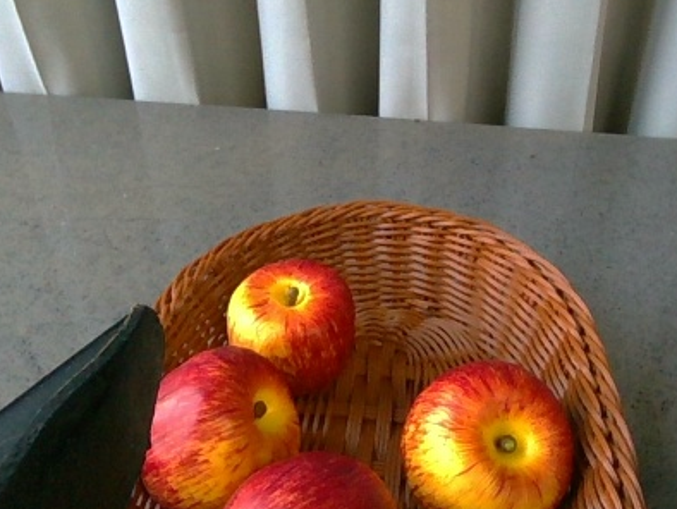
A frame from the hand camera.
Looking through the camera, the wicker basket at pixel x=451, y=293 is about 430 millimeters away.
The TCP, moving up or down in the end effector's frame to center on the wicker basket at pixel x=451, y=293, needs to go 203 millimeters down.
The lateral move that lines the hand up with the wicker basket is 42 millimeters to the right.
